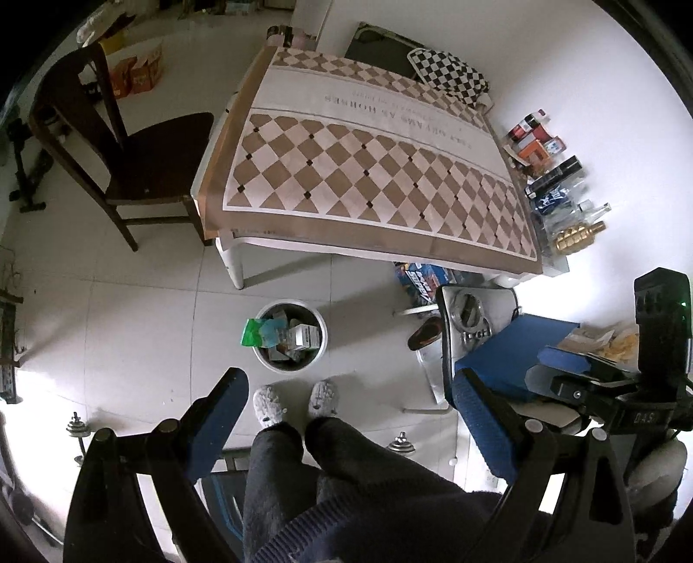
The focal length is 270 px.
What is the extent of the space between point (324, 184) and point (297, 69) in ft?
1.48

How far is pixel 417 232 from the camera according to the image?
499 mm

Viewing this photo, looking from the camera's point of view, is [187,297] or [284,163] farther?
[187,297]

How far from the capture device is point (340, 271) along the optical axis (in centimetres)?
121.6

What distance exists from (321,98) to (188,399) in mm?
1124

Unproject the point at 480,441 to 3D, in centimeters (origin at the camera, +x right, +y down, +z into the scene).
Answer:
(5.3, 5.9, 8.6)

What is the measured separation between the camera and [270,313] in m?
0.86

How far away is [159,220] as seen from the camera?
77.8 cm

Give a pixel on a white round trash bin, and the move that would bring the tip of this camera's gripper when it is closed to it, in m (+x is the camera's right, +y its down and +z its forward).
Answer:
(321, 347), offset (-0.096, 0.137, 0.718)

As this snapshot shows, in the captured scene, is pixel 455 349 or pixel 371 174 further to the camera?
pixel 455 349

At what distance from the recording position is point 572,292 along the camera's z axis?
712 mm

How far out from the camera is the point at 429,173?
55.8 centimetres

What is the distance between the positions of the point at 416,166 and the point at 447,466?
142.0 cm

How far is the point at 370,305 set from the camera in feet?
4.02

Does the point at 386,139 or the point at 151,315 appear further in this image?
the point at 151,315

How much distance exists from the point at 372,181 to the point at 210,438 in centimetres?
50.1

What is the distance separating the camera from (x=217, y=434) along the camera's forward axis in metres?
0.09

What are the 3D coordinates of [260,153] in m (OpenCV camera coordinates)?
(-0.166, -0.260, 0.419)

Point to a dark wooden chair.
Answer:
[130,152]

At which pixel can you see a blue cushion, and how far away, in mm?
(516,351), 699 mm
